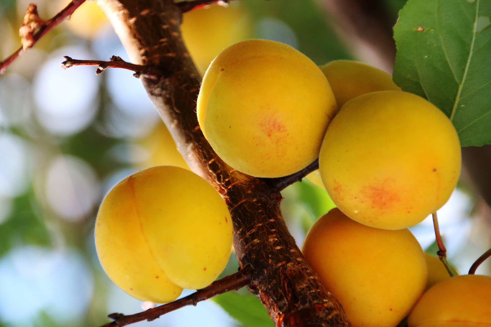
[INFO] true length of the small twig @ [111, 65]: 3.2 cm.
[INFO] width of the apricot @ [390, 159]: 4.3 cm.
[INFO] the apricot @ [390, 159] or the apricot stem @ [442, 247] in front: The apricot.
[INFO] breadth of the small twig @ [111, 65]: 0.4 cm.
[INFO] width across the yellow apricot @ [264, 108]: 4.5 cm.
